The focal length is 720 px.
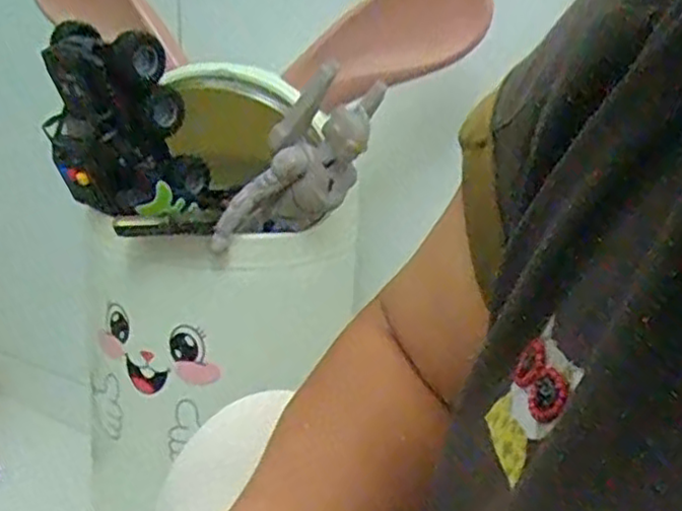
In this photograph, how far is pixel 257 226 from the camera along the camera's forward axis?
54.0 centimetres

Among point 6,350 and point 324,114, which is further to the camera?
point 6,350

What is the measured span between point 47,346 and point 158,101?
567mm

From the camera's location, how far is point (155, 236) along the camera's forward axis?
518 mm

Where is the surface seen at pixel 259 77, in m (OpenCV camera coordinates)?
(-0.078, -0.170, 0.685)

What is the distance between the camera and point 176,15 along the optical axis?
79.9 centimetres

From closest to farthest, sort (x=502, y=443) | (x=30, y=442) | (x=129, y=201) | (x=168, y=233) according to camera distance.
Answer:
(x=502, y=443)
(x=168, y=233)
(x=129, y=201)
(x=30, y=442)

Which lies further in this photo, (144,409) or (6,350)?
(6,350)

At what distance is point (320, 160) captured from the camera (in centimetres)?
53.3

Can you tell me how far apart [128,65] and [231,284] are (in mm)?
177

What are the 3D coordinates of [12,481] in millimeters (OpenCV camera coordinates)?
(-462, 318, 1009)

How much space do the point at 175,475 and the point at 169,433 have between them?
7.59 inches

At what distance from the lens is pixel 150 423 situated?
1.948ft

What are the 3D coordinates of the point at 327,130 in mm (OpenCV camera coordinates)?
(-10, -92, 527)

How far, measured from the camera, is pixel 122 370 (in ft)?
1.931

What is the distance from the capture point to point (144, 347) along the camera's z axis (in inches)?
22.49

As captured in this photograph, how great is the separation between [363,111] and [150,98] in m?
0.164

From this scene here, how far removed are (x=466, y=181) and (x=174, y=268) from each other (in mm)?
305

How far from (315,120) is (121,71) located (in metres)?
0.142

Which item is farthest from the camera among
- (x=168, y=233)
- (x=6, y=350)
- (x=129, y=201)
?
(x=6, y=350)

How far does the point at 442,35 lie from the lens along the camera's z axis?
55.8cm

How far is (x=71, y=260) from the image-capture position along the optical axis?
86.3 centimetres

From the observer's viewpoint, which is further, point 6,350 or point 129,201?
point 6,350
